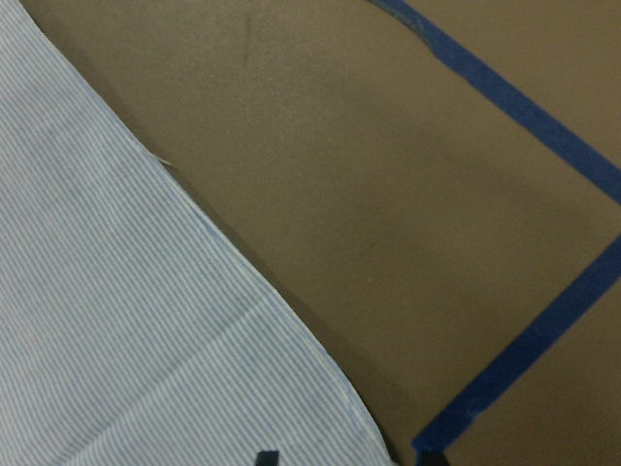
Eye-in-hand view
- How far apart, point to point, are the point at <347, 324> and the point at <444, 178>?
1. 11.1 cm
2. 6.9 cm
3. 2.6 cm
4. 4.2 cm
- 2
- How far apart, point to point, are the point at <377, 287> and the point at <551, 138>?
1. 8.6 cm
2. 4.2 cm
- 1
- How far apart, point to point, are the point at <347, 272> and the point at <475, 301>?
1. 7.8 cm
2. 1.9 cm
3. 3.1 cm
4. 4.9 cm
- 4
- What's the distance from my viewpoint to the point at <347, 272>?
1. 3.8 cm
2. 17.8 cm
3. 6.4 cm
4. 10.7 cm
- 2
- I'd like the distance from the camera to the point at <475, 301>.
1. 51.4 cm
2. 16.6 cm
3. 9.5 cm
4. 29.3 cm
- 2
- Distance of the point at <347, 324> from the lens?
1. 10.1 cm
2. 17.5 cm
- 2
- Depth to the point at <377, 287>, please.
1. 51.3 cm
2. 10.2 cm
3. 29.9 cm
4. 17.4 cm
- 4
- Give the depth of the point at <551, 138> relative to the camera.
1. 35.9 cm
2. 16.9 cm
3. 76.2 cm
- 2
